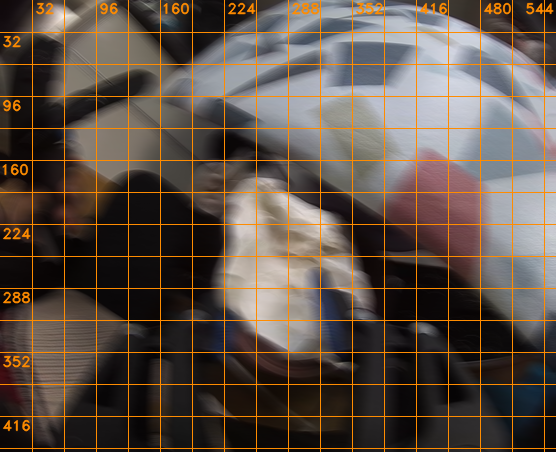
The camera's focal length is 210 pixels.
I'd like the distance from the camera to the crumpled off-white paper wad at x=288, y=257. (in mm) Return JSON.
{"estimate_mm": 127}
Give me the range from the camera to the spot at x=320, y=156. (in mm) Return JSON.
{"estimate_mm": 164}
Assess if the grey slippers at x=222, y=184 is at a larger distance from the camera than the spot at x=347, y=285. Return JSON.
{"estimate": true}
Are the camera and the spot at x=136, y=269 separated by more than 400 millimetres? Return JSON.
{"estimate": false}
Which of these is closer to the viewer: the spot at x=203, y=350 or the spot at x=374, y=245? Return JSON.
{"estimate": "spot at x=203, y=350"}
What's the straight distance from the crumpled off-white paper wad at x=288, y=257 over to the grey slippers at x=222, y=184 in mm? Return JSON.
{"estimate_mm": 733}
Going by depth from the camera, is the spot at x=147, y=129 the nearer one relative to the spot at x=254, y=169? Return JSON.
{"estimate": true}
